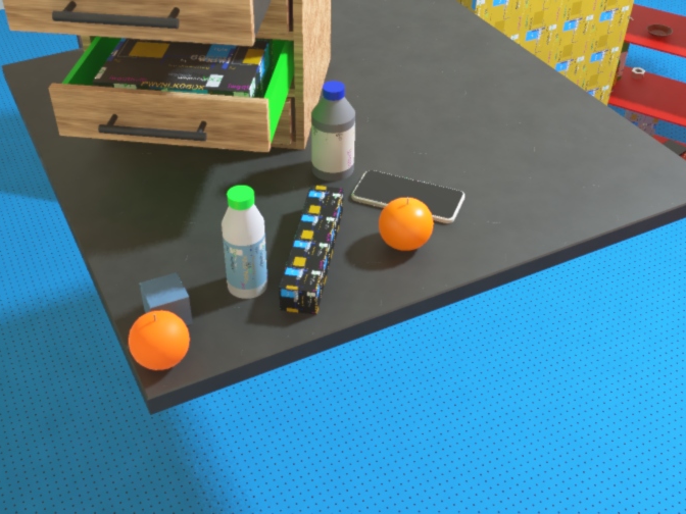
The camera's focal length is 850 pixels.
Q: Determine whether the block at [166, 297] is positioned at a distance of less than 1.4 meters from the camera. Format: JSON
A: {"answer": true}
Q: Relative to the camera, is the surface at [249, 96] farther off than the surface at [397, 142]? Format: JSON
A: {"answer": false}
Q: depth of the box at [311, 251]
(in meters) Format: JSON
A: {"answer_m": 1.046}
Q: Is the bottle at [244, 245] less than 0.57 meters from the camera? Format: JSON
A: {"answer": false}
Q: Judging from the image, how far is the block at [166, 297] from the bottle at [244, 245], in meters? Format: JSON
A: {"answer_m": 0.107}
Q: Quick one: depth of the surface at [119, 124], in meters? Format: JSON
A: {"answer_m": 1.092}
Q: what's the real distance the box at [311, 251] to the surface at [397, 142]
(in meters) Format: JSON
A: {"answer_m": 0.326}
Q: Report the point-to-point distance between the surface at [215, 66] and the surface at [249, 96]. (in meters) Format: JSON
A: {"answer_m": 0.080}
